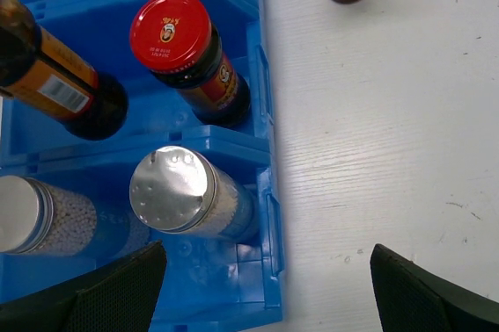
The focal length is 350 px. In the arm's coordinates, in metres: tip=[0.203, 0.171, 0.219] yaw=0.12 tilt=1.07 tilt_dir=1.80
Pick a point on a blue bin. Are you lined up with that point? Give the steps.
Blue bin: at (222, 288)
Spot straight below the gripper: (317, 265)
Error right in the image ≈ -0.101 m
Error up in the image ≈ -0.025 m
Image right, in the arm's axes = (cos(yaw), sin(yaw)) = (cos(0.12), sin(0.12)) = (0.993, 0.120)
Image up, in the arm's axes = (-sin(yaw), cos(yaw)) = (-0.120, 0.993)
Move = error right * image right + error up * image up = -0.101 * (0.993, 0.120) + (-0.025) * (-0.120, 0.993) = (-0.097, -0.037) m
Target = tip + move = (0.203, 0.171) + (-0.097, -0.037) = (0.106, 0.134) m
Distance to move = sqrt((-0.097)^2 + (-0.037)^2) = 0.104 m
Lined up (within 0.02 m)? 0.104 >= 0.02, so no
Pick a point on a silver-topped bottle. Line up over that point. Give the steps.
Silver-topped bottle: at (180, 195)
Spot straight below the gripper: (317, 265)
Error right in the image ≈ -0.072 m
Error up in the image ≈ 0.040 m
Image right, in the arm's axes = (cos(yaw), sin(yaw)) = (cos(0.12), sin(0.12)) = (0.993, 0.120)
Image up, in the arm's axes = (-sin(yaw), cos(yaw)) = (-0.120, 0.993)
Move = error right * image right + error up * image up = -0.072 * (0.993, 0.120) + 0.040 * (-0.120, 0.993) = (-0.076, 0.031) m
Target = tip + move = (0.203, 0.171) + (-0.076, 0.031) = (0.127, 0.202) m
Distance to move = sqrt((-0.076)^2 + 0.031^2) = 0.082 m
Already lined up (within 0.02 m)? 0.082 >= 0.02, so no
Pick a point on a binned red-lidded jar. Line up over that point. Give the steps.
Binned red-lidded jar: at (174, 39)
Spot straight below the gripper: (317, 265)
Error right in the image ≈ -0.091 m
Error up in the image ≈ 0.165 m
Image right, in the arm's axes = (cos(yaw), sin(yaw)) = (cos(0.12), sin(0.12)) = (0.993, 0.120)
Image up, in the arm's axes = (-sin(yaw), cos(yaw)) = (-0.120, 0.993)
Move = error right * image right + error up * image up = -0.091 * (0.993, 0.120) + 0.165 * (-0.120, 0.993) = (-0.110, 0.153) m
Target = tip + move = (0.203, 0.171) + (-0.110, 0.153) = (0.093, 0.324) m
Distance to move = sqrt((-0.110)^2 + 0.153^2) = 0.188 m
Already lined up (within 0.02 m)? 0.188 >= 0.02, so no
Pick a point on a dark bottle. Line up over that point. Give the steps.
Dark bottle: at (44, 75)
Spot straight below the gripper: (317, 265)
Error right in the image ≈ -0.179 m
Error up in the image ≈ 0.132 m
Image right, in the arm's axes = (cos(yaw), sin(yaw)) = (cos(0.12), sin(0.12)) = (0.993, 0.120)
Image up, in the arm's axes = (-sin(yaw), cos(yaw)) = (-0.120, 0.993)
Move = error right * image right + error up * image up = -0.179 * (0.993, 0.120) + 0.132 * (-0.120, 0.993) = (-0.194, 0.110) m
Target = tip + move = (0.203, 0.171) + (-0.194, 0.110) = (0.009, 0.281) m
Distance to move = sqrt((-0.194)^2 + 0.110^2) = 0.223 m
Already lined up (within 0.02 m)? 0.223 >= 0.02, so no
